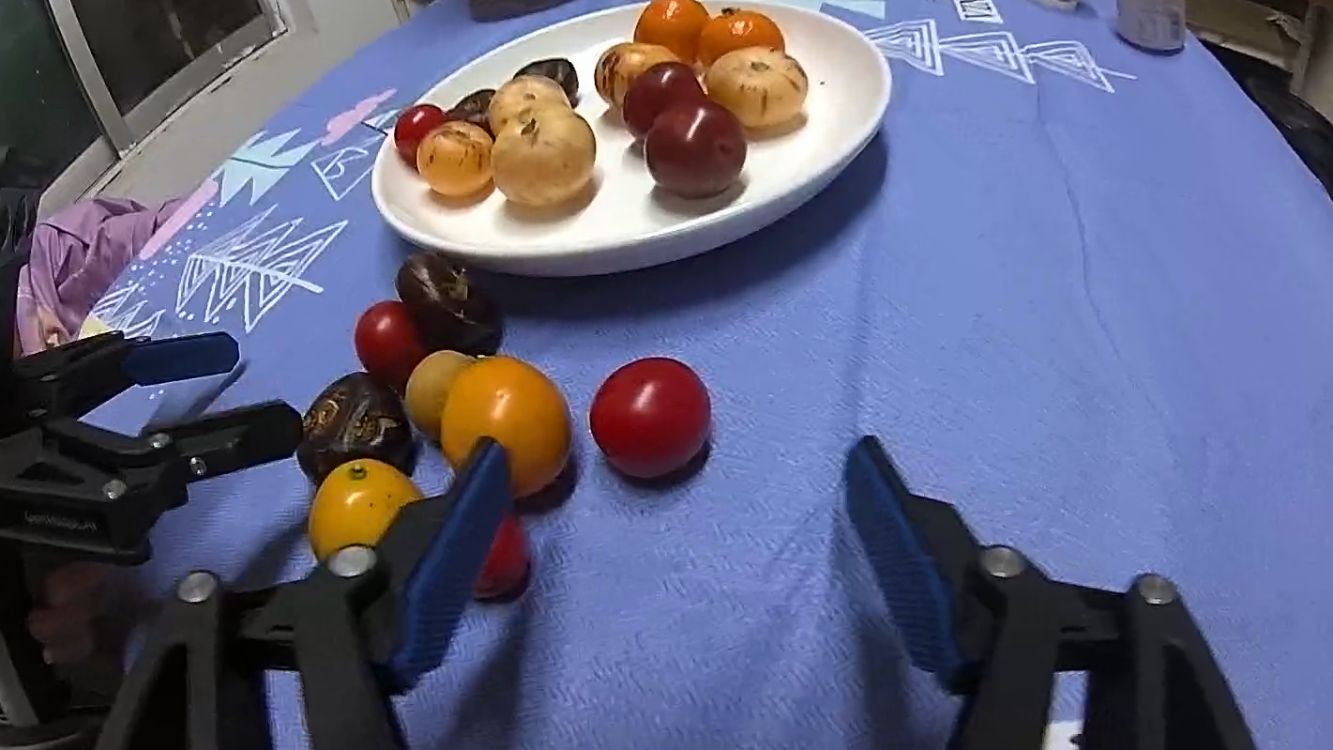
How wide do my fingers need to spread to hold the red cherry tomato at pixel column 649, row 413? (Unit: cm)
3.2 centimeters
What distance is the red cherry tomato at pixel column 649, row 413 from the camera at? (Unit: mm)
145 millimeters
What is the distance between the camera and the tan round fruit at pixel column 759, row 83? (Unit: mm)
242 millimeters
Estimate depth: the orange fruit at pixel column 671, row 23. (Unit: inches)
11.6 inches
